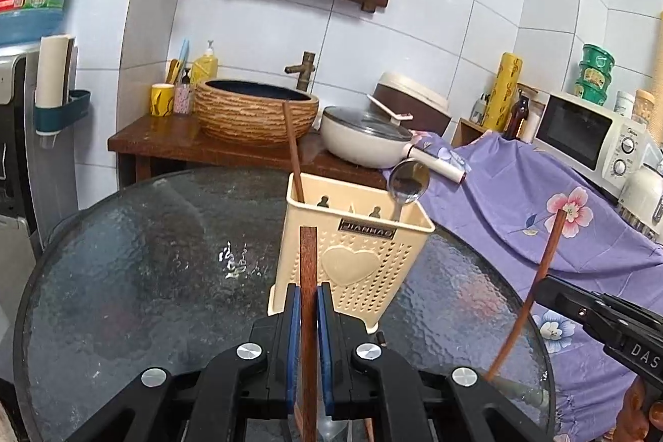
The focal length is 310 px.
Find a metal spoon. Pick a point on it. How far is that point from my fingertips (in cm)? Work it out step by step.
Where the fingertips would meet: at (309, 292), depth ≈ 13.1 cm
Metal spoon: at (407, 183), depth ≈ 31.2 cm
Forward = object depth − fingertip depth = 31.2 − 13.1 = 18.1 cm
Right of the fingertips ≈ 10.1 cm
Down from the fingertips ≈ -6.5 cm
Straight-line distance = √(forward² + right² + down²) = √(18.1² + 10.1² + (-6.5)²) = 21.7 cm
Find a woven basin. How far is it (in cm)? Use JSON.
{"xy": [233, 110], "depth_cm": 75.3}
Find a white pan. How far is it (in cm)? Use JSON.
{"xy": [360, 137], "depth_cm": 81.2}
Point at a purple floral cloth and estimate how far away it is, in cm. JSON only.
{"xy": [502, 210], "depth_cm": 81.1}
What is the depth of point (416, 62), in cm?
113.3
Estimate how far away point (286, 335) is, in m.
0.09
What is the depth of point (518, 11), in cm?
100.4
